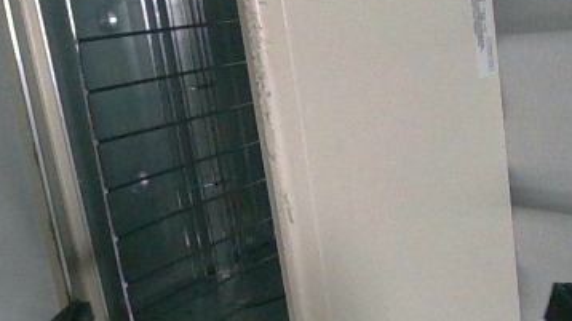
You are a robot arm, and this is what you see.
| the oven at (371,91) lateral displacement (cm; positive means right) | 4 |
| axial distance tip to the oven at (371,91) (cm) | 16 |
